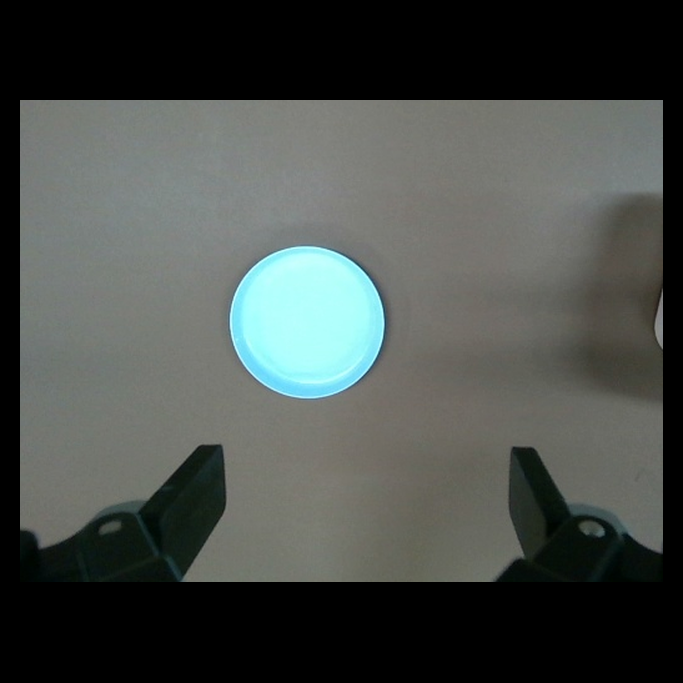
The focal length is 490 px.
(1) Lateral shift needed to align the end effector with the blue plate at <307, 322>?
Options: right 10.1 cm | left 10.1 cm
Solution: left 10.1 cm
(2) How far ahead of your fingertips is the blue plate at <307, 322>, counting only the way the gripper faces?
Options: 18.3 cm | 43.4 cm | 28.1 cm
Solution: 43.4 cm
